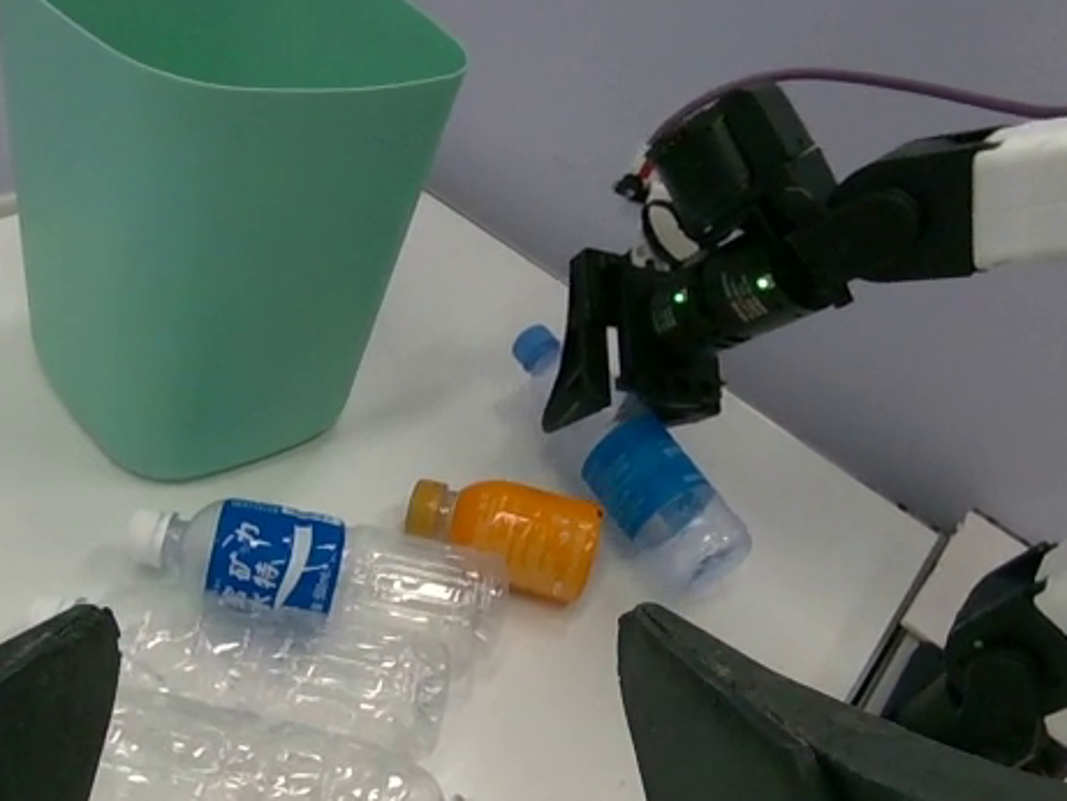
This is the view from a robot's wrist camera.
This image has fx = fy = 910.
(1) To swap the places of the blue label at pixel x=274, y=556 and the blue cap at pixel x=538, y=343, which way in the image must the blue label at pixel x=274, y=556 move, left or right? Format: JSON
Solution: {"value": "right"}
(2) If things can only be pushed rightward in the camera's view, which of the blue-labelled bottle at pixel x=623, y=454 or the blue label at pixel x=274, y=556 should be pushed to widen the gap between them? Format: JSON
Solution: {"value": "the blue-labelled bottle"}
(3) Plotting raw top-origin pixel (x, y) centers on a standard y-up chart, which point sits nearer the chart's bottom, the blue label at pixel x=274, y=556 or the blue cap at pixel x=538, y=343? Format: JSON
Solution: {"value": "the blue cap"}
